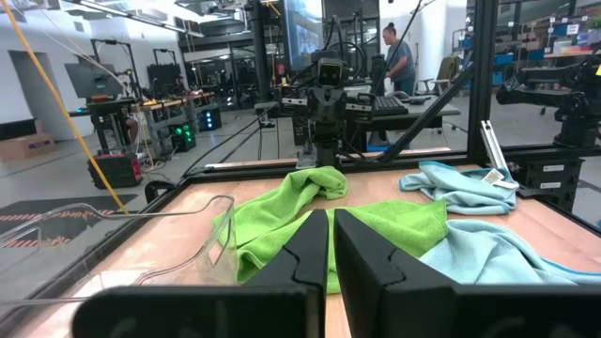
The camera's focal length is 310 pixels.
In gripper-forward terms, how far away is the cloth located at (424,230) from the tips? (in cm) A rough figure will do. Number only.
26
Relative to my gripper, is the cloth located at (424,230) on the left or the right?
right
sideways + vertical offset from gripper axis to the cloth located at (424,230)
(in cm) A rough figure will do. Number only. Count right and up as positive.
[15, -16]
